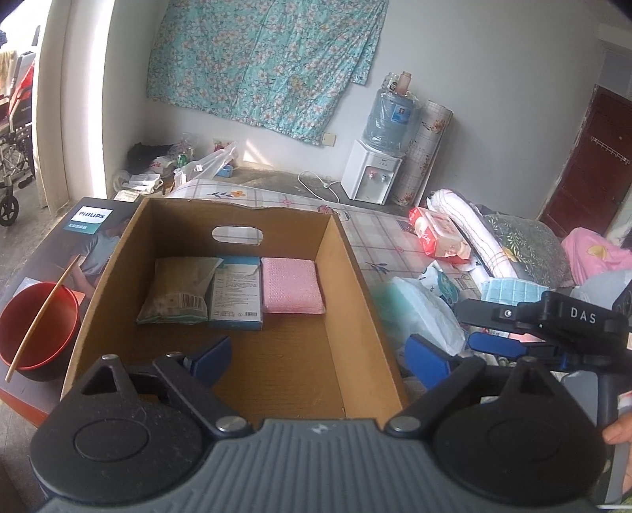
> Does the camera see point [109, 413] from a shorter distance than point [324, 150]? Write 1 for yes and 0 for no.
1
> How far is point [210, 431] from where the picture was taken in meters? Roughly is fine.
approximately 0.06 m
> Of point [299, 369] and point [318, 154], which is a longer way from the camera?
point [318, 154]
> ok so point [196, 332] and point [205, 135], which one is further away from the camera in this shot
point [205, 135]
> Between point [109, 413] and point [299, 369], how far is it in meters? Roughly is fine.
approximately 0.32 m
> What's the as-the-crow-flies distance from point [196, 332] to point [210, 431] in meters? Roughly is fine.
approximately 0.33 m
